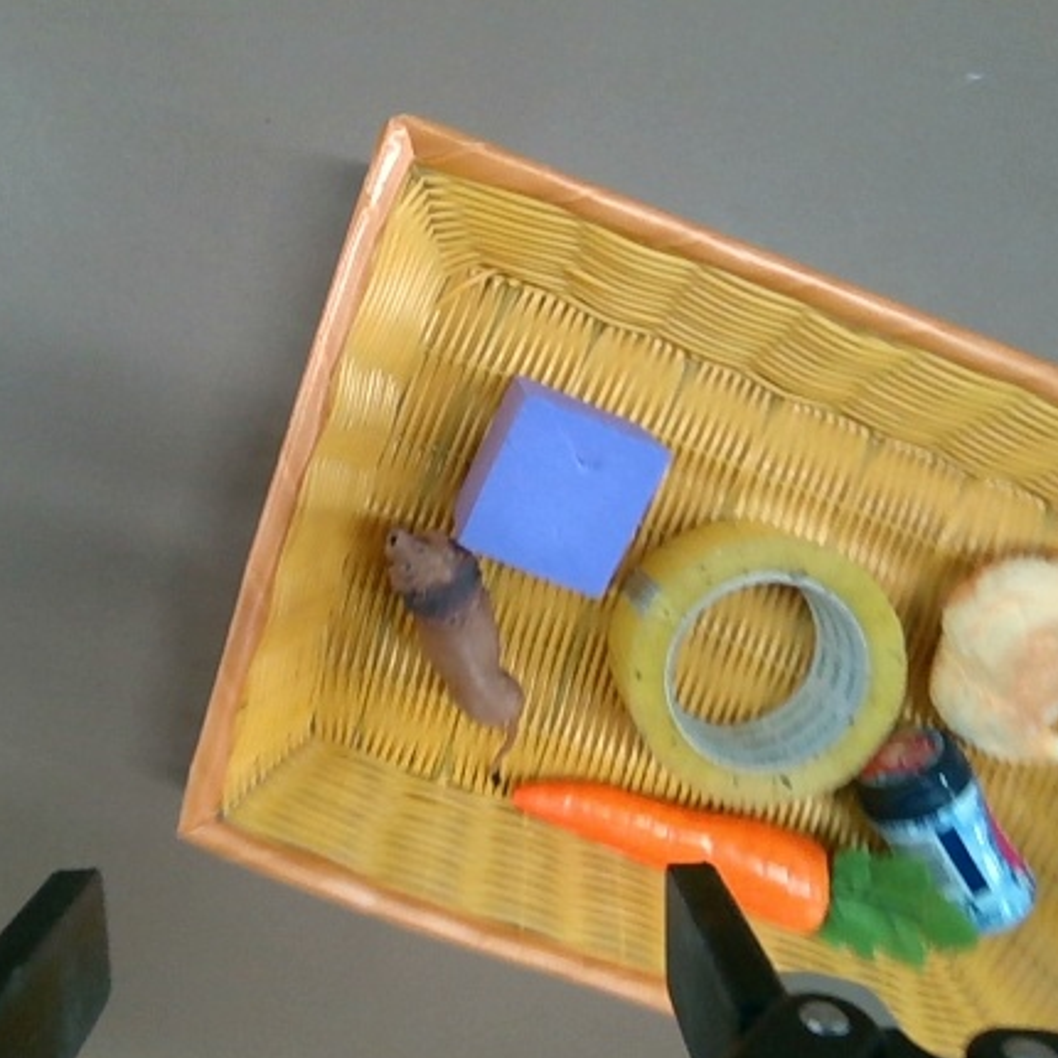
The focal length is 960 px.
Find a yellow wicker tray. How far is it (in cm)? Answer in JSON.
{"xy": [820, 412], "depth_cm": 40.5}
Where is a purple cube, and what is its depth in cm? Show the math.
Pixel: (562, 478)
Edges: (523, 568), (596, 410)
Size in the image = √((596 − 523)² + (568 − 410)²) = 174 px
True size ≈ 6.4 cm
Depth = focal length × true size ÷ size in the image = 960 × 6.4 ÷ 174 = 35.3 cm
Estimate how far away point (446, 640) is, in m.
0.363
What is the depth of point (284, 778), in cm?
39.9
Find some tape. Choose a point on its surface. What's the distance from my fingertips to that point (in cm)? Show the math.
Where the fingertips would meet: at (388, 879), depth ≈ 16.4 cm
Tape: at (815, 739), depth ≈ 39.0 cm
Forward = object depth − fingertip depth = 39.0 − 16.4 = 22.6 cm
Right of the fingertips ≈ 16.1 cm
Down from the fingertips ≈ 2.5 cm
Straight-line distance = √(forward² + right² + down²) = √(22.6² + 16.1² + 2.5²) = 27.9 cm
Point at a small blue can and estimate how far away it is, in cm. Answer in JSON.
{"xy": [923, 800], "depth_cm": 39.2}
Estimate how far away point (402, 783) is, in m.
0.422
